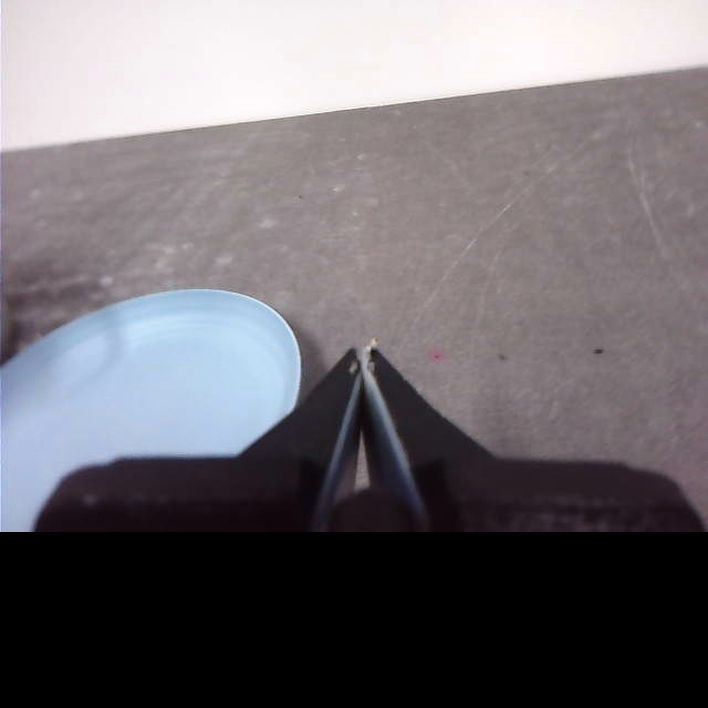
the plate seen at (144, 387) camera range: 0.313 m.
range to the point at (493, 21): 0.672 m.
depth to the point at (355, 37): 0.698 m.
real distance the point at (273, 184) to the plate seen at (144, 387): 0.295 m.
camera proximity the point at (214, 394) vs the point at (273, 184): The point at (214, 394).
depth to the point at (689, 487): 0.214 m.
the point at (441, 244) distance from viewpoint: 0.400 m.
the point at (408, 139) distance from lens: 0.610 m.
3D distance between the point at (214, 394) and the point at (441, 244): 0.205 m.
